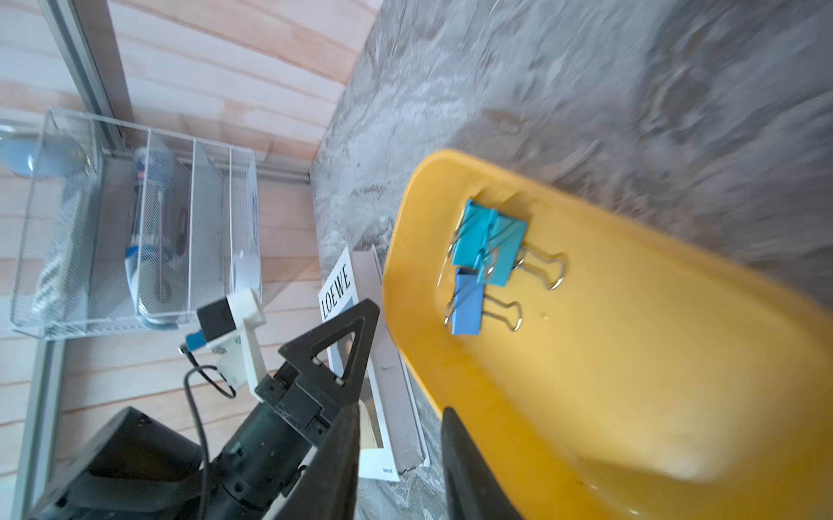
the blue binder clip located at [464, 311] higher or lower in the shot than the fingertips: Higher.
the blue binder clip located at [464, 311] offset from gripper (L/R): 0.054m right.
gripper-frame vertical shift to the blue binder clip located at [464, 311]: 0.064m down.
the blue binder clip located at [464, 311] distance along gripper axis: 0.144m.
